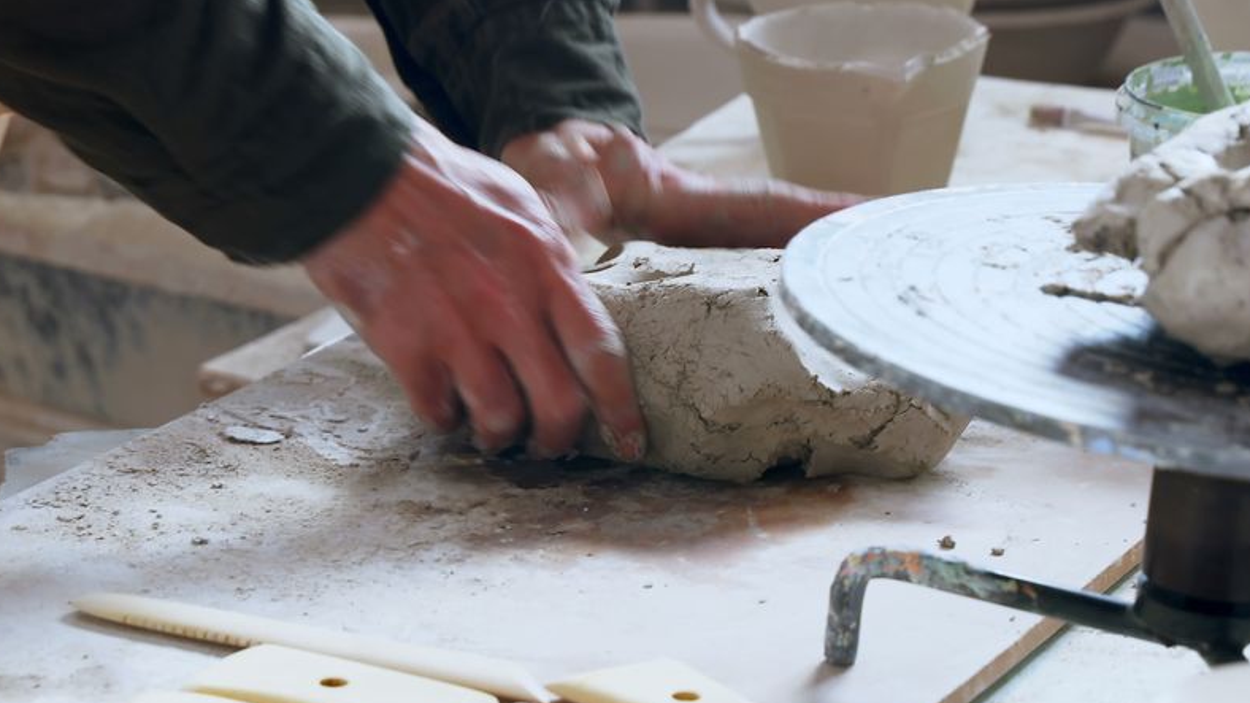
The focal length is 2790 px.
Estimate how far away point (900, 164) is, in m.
1.452
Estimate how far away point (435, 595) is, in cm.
108.7
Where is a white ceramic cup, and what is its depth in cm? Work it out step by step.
Pixel: (862, 92)
Edges: (744, 86), (971, 94)
Apparent size = √((971 − 744)² + (94 − 86)²) = 227 px
Actual size ≈ 11.9 cm
Distance from the camera = focal length × actual size ÷ apparent size = 2790 × 11.9 ÷ 227 = 146.3 cm
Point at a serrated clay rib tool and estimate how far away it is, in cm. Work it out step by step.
Pixel: (316, 641)
Edges: (75, 602), (555, 697)
Apparent size = √((555 − 75)² + (697 − 602)²) = 489 px
Actual size ≈ 18.3 cm
Distance from the camera = focal length × actual size ÷ apparent size = 2790 × 18.3 ÷ 489 = 104.4 cm
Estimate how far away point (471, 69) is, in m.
1.389
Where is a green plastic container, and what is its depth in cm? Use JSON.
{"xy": [1180, 97], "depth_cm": 138.5}
